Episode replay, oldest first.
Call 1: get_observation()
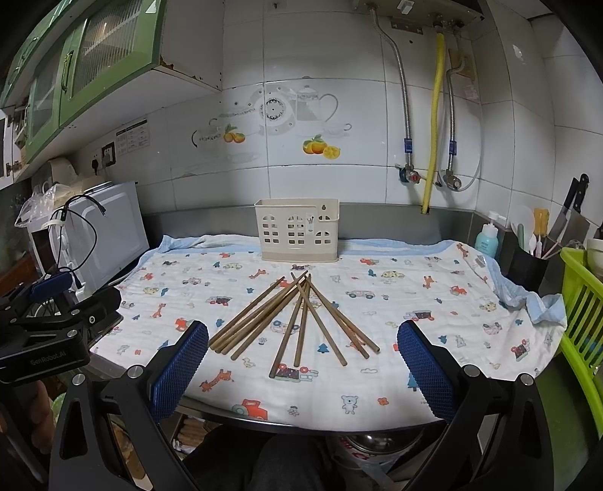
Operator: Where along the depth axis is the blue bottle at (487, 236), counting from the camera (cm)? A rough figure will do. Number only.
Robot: 46
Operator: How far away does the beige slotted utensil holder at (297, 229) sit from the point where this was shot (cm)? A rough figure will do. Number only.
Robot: 54
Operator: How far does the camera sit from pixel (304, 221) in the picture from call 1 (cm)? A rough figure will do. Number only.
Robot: 53
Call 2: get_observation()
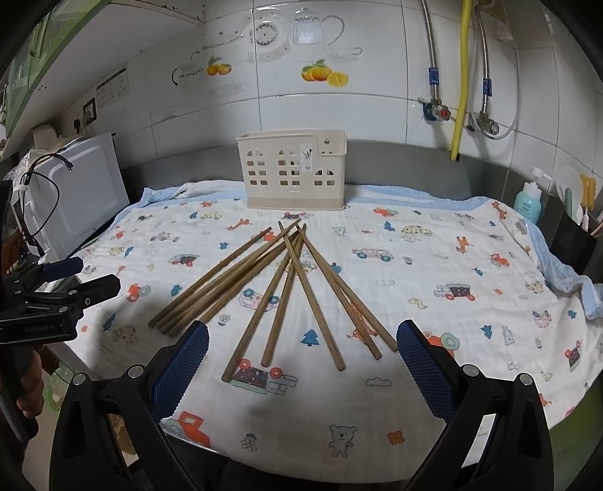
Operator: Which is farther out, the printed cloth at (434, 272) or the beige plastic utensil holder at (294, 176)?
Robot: beige plastic utensil holder
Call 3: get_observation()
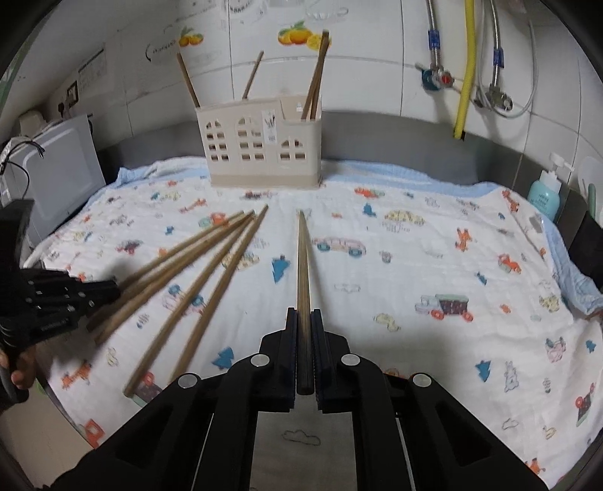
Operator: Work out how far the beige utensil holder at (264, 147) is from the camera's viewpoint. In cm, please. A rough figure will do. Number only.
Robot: 32
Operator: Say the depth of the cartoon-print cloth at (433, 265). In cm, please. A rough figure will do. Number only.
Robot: 21
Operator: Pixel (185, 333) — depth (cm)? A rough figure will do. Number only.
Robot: 16
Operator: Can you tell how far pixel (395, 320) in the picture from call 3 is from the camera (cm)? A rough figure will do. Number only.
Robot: 17
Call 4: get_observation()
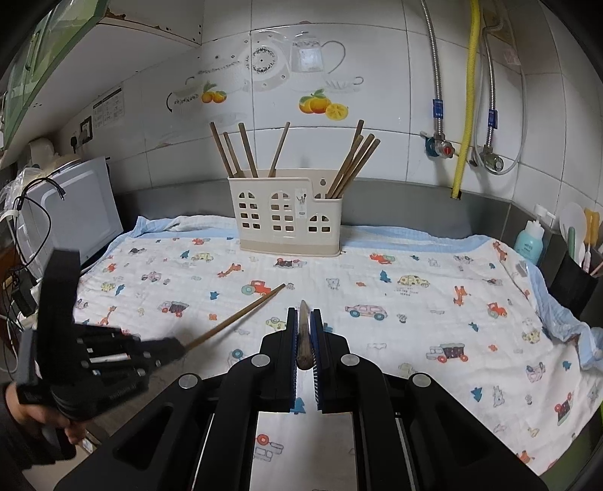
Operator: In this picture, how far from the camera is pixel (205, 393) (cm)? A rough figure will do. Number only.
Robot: 6
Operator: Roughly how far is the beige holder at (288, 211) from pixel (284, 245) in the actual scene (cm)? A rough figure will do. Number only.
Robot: 7
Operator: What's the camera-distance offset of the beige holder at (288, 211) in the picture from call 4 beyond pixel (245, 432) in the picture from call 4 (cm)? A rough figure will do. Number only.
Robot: 34
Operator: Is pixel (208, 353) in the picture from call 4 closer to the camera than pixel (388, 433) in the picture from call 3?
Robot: No.
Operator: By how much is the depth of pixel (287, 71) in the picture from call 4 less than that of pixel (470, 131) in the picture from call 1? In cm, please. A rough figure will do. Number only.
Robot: 12
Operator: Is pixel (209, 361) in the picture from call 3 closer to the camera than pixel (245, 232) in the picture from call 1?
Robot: Yes.
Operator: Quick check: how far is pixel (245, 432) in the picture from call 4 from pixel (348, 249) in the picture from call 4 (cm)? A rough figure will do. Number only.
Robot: 41
